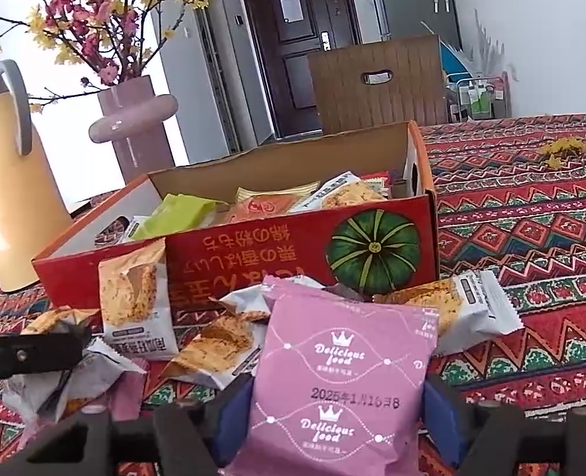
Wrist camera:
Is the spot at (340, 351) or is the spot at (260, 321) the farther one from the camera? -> spot at (260, 321)
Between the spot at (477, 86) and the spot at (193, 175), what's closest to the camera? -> spot at (193, 175)
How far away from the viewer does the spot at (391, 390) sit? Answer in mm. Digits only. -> 118
